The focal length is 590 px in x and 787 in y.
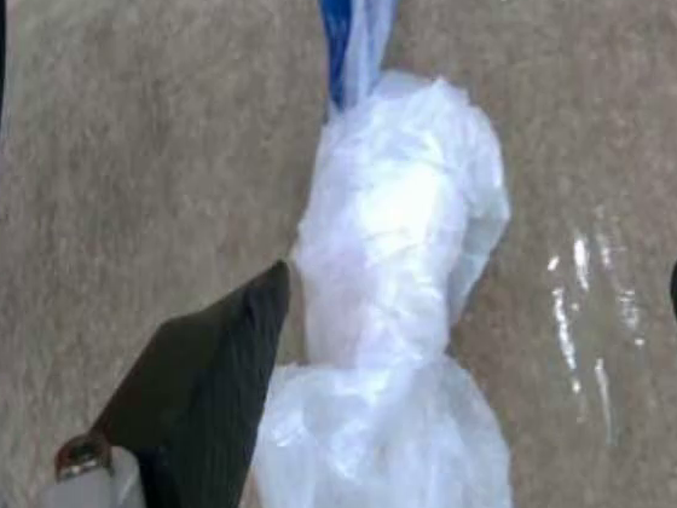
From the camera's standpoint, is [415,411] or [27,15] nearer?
[415,411]

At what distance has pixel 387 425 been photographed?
0.494 ft

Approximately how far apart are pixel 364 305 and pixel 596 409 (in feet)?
0.26

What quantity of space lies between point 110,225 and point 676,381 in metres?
0.23

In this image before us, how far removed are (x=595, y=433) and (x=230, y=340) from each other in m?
0.12

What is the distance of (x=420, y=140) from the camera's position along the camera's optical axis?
17.5cm

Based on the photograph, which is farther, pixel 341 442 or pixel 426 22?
pixel 426 22

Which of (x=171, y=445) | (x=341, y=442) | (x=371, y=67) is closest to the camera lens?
(x=171, y=445)

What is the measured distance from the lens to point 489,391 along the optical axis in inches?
7.48

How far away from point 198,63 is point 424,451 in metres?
0.18

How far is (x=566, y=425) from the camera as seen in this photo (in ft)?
0.58

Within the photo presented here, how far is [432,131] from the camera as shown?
176 millimetres

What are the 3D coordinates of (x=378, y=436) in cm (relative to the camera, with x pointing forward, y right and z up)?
(15.0, 1.1, -3.5)

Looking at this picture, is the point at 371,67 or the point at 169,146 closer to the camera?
the point at 371,67

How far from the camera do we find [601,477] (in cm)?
16.9

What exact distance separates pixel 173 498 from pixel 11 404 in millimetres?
234

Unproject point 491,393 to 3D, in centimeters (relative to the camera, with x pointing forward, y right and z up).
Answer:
(19.0, 5.1, -3.5)

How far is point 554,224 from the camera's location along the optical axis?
0.19 m

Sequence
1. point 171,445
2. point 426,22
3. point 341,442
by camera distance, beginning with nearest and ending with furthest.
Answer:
point 171,445 → point 341,442 → point 426,22

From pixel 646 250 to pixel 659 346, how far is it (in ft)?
0.08

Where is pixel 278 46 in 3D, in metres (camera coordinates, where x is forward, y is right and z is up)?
(0.256, -0.023, 0.064)

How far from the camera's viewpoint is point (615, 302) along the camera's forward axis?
178 millimetres

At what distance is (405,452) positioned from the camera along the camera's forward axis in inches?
5.85
